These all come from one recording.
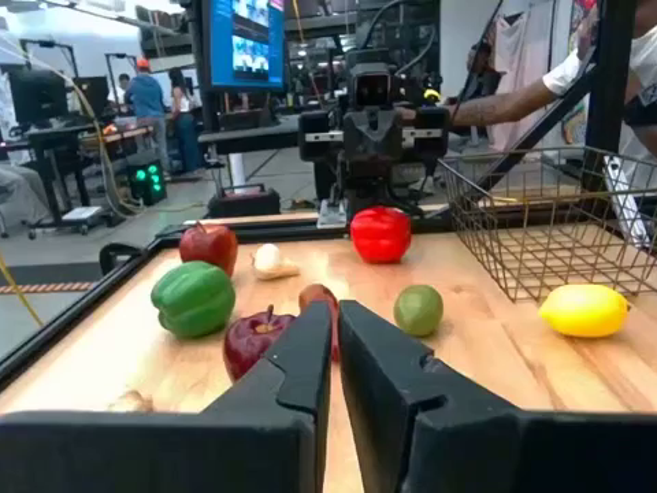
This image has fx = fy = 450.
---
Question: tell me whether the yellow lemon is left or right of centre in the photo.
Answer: right

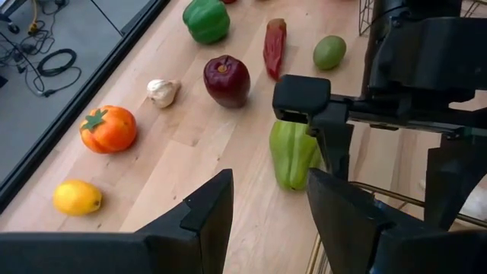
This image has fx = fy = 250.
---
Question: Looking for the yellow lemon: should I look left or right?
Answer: left

